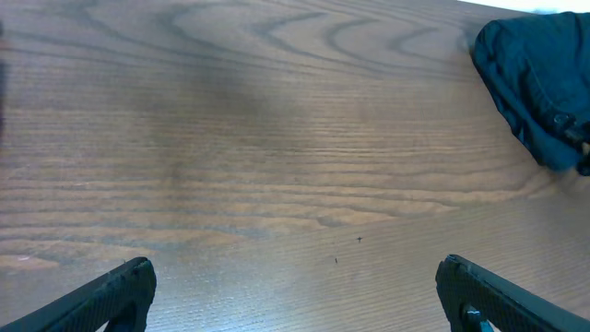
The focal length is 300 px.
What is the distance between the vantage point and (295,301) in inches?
12.04

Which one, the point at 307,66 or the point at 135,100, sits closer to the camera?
the point at 135,100

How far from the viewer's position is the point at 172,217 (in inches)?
11.33

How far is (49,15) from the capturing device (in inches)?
11.64

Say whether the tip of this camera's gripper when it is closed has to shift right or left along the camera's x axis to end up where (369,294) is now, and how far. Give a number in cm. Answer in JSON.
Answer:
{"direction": "right", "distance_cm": 8.1}

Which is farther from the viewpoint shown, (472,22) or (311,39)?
(472,22)

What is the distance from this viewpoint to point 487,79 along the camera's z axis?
1.583 ft

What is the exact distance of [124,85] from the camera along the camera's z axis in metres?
0.303

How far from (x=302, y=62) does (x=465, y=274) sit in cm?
34.3

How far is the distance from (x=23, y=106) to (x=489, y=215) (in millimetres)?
556

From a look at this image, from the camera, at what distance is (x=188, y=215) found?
0.961 ft

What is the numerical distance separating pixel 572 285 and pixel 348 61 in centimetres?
46.6

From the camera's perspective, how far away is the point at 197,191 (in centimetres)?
30.1

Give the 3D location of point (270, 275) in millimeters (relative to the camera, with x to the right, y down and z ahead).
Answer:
(-28, 111, 304)

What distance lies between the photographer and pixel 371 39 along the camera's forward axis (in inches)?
16.91

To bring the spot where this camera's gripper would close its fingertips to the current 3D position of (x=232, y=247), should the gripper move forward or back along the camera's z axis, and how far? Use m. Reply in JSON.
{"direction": "forward", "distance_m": 0.204}

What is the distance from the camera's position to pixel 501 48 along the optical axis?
453 millimetres

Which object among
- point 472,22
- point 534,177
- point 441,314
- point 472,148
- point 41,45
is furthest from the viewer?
point 472,22

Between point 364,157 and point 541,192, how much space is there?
1.056 feet

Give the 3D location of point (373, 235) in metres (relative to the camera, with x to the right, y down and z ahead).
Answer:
(0.090, 0.082, 0.354)

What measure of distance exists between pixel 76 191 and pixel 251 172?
16.0 centimetres

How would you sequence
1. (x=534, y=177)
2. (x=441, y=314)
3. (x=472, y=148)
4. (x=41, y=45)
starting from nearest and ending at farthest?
1. (x=41, y=45)
2. (x=441, y=314)
3. (x=472, y=148)
4. (x=534, y=177)

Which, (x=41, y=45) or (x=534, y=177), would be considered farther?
(x=534, y=177)

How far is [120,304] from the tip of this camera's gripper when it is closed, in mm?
49

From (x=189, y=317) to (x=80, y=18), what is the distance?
317 mm

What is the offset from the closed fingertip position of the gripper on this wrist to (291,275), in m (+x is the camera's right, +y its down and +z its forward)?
(-0.005, 0.080, 0.216)

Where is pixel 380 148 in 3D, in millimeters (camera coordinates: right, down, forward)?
(107, -23, 388)
